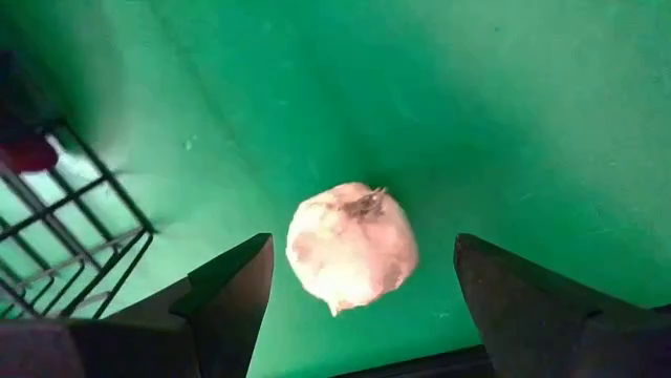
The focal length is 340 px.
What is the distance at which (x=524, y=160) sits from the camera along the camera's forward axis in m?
0.123

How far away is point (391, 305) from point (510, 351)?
0.280 ft

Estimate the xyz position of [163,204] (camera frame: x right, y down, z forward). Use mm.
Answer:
(-80, 5, 154)

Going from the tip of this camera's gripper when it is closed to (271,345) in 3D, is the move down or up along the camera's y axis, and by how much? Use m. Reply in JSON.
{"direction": "down", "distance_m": 0.065}

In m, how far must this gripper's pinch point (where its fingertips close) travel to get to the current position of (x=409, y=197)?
0.037

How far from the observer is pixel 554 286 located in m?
0.070

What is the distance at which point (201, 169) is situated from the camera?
0.472 ft

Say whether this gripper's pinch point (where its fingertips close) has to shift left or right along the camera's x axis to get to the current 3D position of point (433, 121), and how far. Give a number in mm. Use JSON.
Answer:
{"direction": "right", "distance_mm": 24}

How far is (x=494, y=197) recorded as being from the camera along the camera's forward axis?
13.1cm

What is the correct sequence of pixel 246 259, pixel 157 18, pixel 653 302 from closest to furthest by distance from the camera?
pixel 246 259
pixel 157 18
pixel 653 302

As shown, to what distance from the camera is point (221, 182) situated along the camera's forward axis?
14.5 centimetres

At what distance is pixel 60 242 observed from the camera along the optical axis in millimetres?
174

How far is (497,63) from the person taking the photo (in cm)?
11.1

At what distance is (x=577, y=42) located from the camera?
10.5 centimetres

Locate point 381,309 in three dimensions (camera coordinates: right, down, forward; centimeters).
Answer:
(2.1, 5.6, 16.3)

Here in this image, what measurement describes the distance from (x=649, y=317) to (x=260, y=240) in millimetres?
87

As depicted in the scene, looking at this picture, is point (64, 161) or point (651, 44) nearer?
point (651, 44)

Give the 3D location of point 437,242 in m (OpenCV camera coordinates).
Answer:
(0.042, 0.021, 0.143)

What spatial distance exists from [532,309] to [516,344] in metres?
0.011

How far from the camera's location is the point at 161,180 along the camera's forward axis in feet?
0.488

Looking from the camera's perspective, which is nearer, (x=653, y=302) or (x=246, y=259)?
(x=246, y=259)

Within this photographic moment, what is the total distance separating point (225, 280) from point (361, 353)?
0.130 m

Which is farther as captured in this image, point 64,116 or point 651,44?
point 64,116

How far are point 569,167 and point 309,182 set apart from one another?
0.097 meters

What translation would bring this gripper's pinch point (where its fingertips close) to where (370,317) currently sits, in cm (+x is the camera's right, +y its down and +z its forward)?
(0.6, 4.2, 5.7)

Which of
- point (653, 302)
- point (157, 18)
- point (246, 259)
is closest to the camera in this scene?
point (246, 259)

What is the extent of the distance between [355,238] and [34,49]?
0.475 feet
